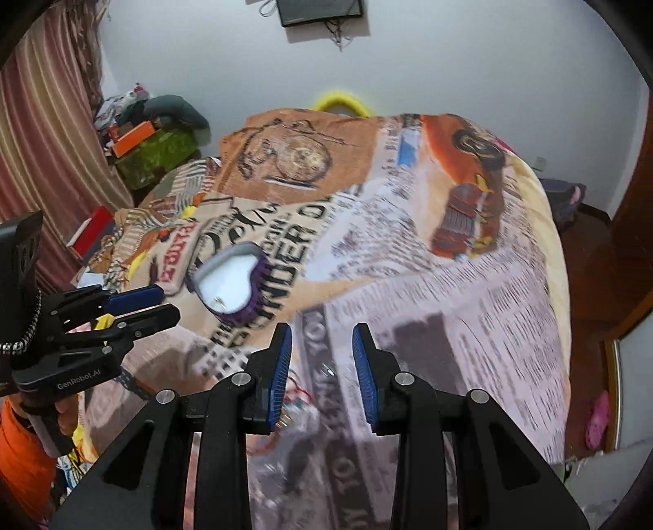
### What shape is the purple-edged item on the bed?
Heart-shaped

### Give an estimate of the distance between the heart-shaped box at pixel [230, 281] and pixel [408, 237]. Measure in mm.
approximately 228 millimetres

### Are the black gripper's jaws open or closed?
The black gripper's jaws are open.

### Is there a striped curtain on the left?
Yes, a striped curtain hangs on the left.

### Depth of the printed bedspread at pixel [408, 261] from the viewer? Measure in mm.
approximately 266 millimetres

